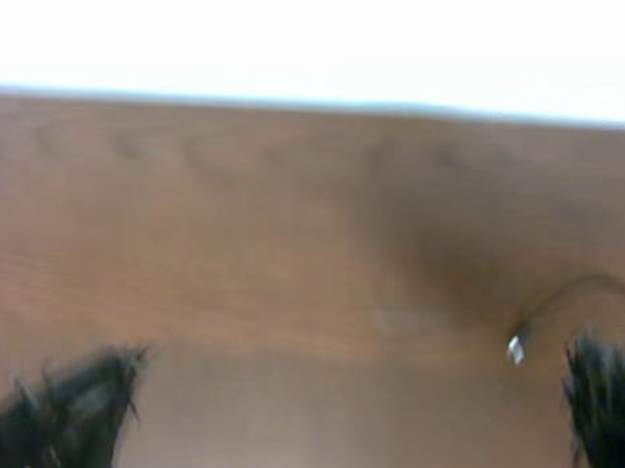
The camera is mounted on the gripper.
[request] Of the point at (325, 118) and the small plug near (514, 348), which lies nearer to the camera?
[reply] small plug near (514, 348)
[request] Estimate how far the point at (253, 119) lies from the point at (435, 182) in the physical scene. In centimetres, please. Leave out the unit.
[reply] 26.2
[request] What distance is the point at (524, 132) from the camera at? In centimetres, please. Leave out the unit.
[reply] 57.4
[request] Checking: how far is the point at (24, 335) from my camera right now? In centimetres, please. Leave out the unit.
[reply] 48.3
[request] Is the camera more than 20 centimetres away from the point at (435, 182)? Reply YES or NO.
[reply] YES
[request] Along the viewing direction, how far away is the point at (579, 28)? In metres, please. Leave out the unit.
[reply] 0.468
